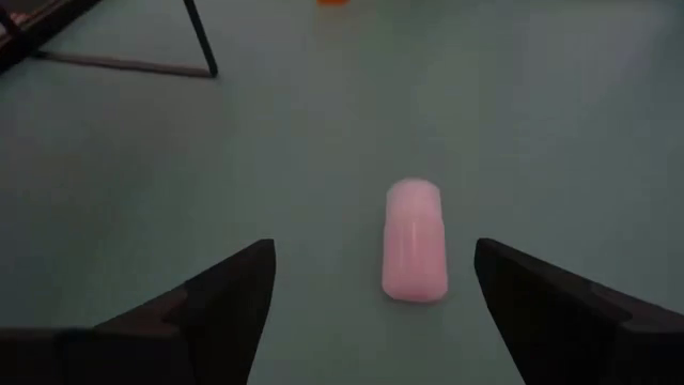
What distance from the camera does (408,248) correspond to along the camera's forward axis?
0.572 ft

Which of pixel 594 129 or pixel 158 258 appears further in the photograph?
pixel 594 129

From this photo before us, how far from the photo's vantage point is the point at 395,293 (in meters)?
0.175

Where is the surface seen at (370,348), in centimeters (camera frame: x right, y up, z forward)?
(1.3, -7.8, 17.6)

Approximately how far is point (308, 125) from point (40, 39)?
0.318 meters

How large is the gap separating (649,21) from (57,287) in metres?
0.553

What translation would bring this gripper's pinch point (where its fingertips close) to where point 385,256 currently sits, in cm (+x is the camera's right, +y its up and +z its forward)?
(1.1, -1.2, 7.0)

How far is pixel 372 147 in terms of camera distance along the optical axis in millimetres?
260

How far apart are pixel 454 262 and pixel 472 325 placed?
37 millimetres

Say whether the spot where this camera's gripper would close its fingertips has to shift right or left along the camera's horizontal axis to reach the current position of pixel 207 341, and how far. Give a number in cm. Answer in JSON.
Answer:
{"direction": "left", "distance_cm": 3.7}

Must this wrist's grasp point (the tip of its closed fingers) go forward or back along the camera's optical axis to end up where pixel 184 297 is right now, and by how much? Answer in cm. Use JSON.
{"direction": "back", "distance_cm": 4.1}

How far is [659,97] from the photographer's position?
0.283 metres

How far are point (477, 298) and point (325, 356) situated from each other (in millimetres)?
88

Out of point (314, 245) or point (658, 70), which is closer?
point (314, 245)

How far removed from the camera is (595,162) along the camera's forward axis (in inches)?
9.64

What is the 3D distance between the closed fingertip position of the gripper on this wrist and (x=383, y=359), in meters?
0.090

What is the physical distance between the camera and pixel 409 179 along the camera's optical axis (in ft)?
0.789

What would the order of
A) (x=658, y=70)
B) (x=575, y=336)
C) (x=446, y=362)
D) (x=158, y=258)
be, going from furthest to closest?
(x=658, y=70), (x=158, y=258), (x=446, y=362), (x=575, y=336)

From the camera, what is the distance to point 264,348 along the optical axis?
0.177 meters

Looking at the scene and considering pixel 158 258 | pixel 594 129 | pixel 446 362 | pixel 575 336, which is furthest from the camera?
pixel 594 129

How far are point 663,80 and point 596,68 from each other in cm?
5.1

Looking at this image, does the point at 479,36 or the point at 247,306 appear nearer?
the point at 247,306

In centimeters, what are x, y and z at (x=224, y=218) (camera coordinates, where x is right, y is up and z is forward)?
(-7.8, -1.5, 22.5)

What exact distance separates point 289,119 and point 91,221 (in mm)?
155

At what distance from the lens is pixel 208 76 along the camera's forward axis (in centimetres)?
31.5

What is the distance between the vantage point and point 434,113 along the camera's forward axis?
278 millimetres

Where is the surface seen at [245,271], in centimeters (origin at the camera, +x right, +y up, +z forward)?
(-2.4, -1.8, 8.3)
